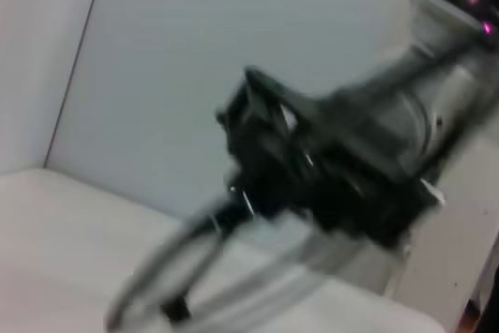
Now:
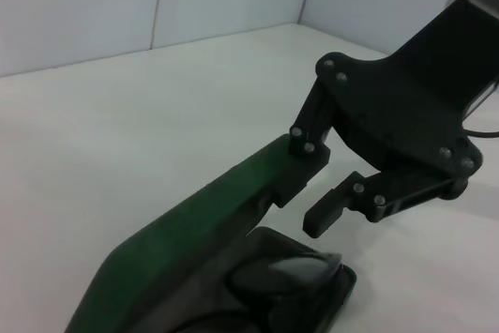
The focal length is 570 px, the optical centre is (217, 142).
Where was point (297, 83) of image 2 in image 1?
[25, 256]
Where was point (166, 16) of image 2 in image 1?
out of view
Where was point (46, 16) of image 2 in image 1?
out of view
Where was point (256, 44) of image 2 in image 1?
out of view
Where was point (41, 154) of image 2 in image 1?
out of view
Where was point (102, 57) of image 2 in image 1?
out of view
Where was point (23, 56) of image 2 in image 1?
out of view
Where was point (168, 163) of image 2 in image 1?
out of view
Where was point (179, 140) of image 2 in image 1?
out of view
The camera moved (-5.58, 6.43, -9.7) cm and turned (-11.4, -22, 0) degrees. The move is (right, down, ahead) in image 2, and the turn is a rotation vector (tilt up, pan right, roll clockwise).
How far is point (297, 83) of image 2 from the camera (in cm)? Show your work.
Match in image 1: (25, 256)
Lens distortion: small
With the camera's turn undone = (25, 256) rotated by (11.4, 22, 0) degrees = (253, 137)
Parallax in y = 137 - 83 = 54 px
Pixels from centre = 137 - 142 = -5 px
Depth = (focal length * move down - pixels from centre * move ahead) / parallax = (570 * 6.43 - (-5) * (-9.7)) / 54 = (3665.1 - 48.5) / 54 = 3616.6 / 54 = 67.0 cm
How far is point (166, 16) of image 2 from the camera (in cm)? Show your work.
Match in image 1: out of view, so can't triangulate
Estimated depth ≈ 64.1 cm
